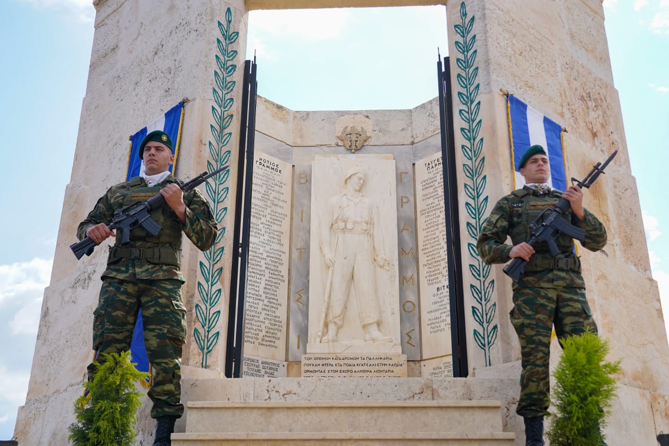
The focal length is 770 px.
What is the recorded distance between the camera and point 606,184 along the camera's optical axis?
7.45m

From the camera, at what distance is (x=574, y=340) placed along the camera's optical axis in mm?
4372

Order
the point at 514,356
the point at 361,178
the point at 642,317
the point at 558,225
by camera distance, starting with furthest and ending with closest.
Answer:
the point at 361,178
the point at 642,317
the point at 514,356
the point at 558,225

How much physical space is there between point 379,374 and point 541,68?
403cm

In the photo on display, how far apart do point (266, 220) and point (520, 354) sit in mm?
4851

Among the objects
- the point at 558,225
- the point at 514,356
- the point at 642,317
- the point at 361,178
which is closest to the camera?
the point at 558,225

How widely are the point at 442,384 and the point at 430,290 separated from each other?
14.5ft

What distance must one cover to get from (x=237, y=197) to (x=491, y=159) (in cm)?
228

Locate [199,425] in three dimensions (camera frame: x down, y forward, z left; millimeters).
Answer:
(1330, 5085, 888)

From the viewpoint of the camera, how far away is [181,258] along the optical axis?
228 inches

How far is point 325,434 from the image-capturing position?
4.82 m

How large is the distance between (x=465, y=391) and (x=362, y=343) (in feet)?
13.0

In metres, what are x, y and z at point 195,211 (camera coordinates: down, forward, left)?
(-0.08, 5.38, 0.97)

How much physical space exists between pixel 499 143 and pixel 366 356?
367cm

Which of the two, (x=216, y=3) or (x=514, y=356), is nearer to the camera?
(x=514, y=356)

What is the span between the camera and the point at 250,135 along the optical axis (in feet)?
23.4

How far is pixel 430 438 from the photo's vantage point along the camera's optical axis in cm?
481

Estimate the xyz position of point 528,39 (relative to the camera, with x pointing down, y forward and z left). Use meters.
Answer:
(-1.80, 7.42, -1.90)

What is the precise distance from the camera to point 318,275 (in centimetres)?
992

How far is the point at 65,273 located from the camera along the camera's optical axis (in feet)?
24.4

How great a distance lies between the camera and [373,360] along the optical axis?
364 inches

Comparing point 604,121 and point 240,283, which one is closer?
point 240,283

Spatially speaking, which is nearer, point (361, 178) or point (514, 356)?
point (514, 356)
